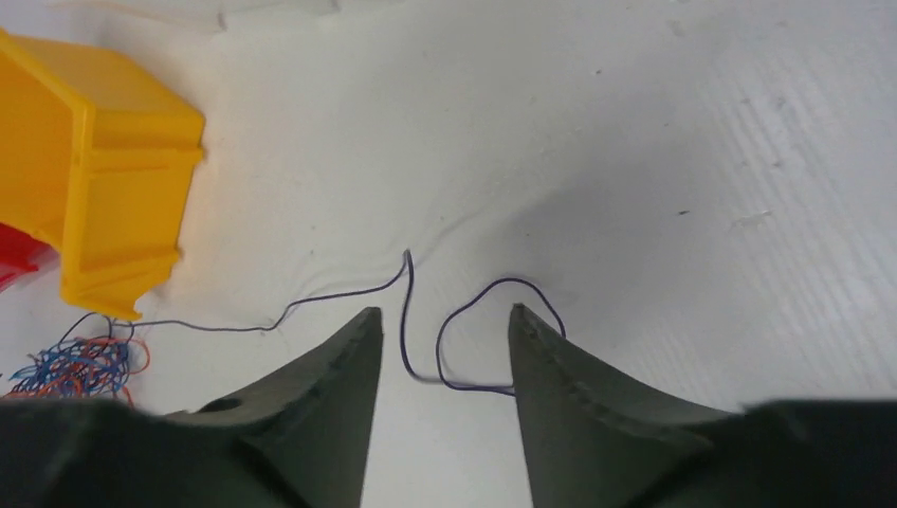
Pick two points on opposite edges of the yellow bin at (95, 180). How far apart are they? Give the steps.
Actual span ~ 16.8 cm
Edge pixels: (61, 290), (110, 50)
Span in the image = sqrt((110 - 61)**2 + (290 - 50)**2) = 245 px
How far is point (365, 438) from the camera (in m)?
0.116
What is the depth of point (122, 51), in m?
0.342
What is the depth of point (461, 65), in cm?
22.7
